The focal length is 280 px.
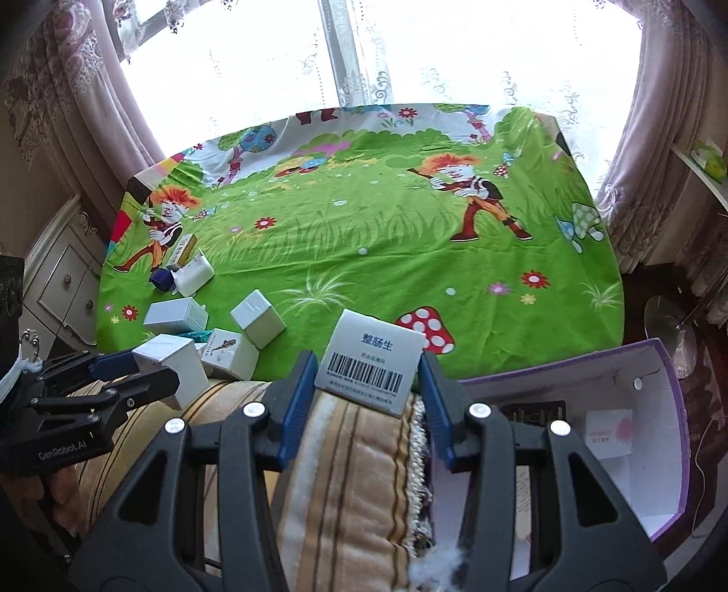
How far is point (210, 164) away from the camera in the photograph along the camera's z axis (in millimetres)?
606

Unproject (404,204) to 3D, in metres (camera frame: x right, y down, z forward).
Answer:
(0.054, -0.119, 0.410)

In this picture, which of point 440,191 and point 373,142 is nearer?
point 440,191

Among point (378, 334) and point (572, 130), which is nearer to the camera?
point (378, 334)

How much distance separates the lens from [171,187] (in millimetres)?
510

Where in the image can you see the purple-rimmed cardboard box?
(655,378)

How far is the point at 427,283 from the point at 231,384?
9.09 inches

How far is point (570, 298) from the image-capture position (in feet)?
0.86

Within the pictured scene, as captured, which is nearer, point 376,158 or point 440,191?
point 440,191

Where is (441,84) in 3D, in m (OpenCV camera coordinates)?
(0.188, -0.511, 0.574)

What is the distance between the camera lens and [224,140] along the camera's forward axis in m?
0.63

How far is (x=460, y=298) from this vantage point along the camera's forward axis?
0.29 metres

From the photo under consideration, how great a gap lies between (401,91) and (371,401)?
0.74m

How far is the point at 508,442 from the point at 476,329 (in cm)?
21.6

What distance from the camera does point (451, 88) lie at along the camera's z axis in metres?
0.58

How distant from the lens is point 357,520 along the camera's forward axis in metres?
0.12

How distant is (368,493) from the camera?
134mm

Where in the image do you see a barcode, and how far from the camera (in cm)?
[369,369], 11.4 cm

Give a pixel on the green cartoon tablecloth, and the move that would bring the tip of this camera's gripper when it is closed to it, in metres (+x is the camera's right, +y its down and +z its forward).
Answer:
(387,255), offset (0.022, -0.071, 0.218)

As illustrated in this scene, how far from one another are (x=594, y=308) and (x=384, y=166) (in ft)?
1.39
